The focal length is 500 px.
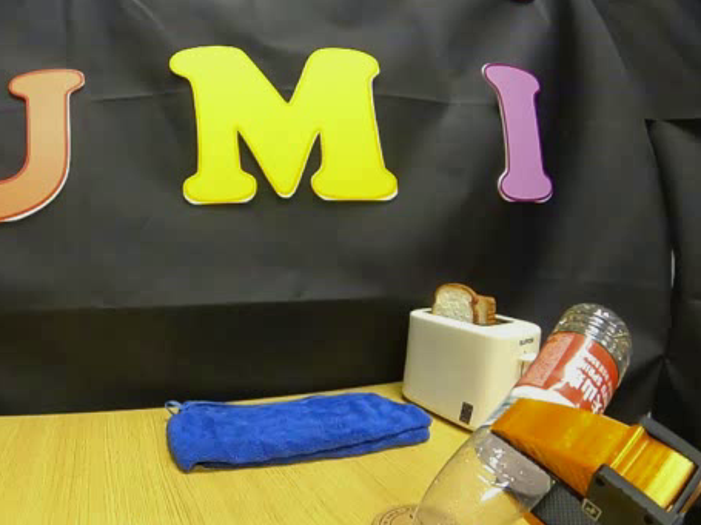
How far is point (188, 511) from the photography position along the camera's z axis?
40.3 centimetres

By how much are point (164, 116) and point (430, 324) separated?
53.5 cm

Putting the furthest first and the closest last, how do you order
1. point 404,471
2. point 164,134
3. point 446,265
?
1. point 446,265
2. point 164,134
3. point 404,471

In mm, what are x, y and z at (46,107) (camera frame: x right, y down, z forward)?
(-431, -297, 629)

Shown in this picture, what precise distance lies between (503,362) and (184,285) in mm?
472

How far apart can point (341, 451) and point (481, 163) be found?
0.609 m

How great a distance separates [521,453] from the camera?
200mm

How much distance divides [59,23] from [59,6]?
46 millimetres

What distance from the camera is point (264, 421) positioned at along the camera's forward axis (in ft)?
1.969

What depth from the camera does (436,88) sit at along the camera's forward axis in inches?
33.95

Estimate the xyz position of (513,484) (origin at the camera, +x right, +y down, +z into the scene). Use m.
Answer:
(0.084, 0.100, 0.195)

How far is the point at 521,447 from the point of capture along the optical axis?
201mm

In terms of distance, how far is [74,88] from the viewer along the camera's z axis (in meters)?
0.650

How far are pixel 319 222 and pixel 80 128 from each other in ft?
1.309

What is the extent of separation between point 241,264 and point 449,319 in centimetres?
32.7

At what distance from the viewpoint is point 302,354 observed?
0.763m

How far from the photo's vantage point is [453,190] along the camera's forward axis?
862 mm

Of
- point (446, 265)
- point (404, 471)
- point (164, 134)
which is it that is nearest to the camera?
point (404, 471)

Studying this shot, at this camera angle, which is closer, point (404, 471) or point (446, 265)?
point (404, 471)

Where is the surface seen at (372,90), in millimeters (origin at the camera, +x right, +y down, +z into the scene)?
(66, -329, 817)

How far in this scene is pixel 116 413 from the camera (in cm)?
61.8

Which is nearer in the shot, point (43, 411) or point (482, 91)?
point (43, 411)
